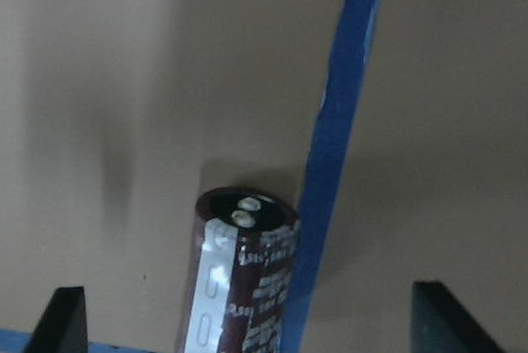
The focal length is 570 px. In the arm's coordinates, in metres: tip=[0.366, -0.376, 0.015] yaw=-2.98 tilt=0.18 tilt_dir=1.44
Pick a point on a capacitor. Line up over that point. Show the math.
Capacitor: at (244, 227)
Spot straight below the gripper: (244, 301)
Offset right in the picture ≈ 0.000 m
Offset up in the picture ≈ 0.022 m
Picture right, in the arm's axes = (cos(yaw), sin(yaw)) = (cos(-2.98), sin(-2.98)) = (-0.987, -0.161)
Picture up, in the arm's axes = (-sin(yaw), cos(yaw)) = (0.161, -0.987)
Move = offset right * picture right + offset up * picture up = 0.000 * (-0.987, -0.161) + 0.022 * (0.161, -0.987) = (0.004, -0.022) m
Goal = tip + move = (0.366, -0.376) + (0.004, -0.022) = (0.370, -0.398) m
Distance to move = sqrt(0.004^2 + (-0.022)^2) = 0.022 m
Lined up before moving (within 0.02 m)? 0.022 >= 0.02, so no
